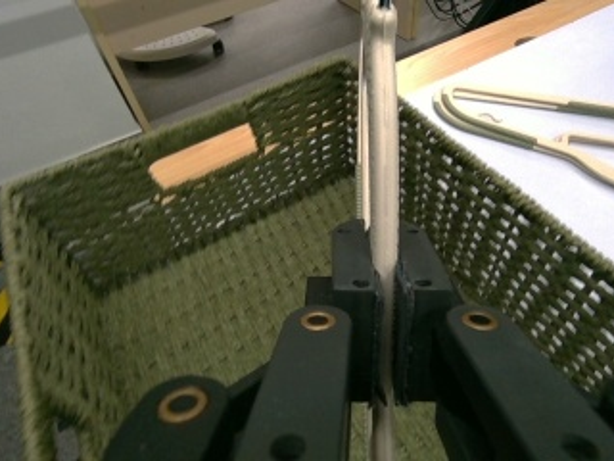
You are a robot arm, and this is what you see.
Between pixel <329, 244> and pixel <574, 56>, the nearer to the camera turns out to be pixel <329, 244>.
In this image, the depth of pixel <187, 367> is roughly 11.9 inches.
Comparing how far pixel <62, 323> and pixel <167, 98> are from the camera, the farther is pixel <167, 98>.
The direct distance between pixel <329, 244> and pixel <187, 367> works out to 5.7 inches.
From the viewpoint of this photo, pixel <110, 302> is 13.6 inches away.
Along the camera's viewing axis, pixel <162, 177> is 17.9 inches out.
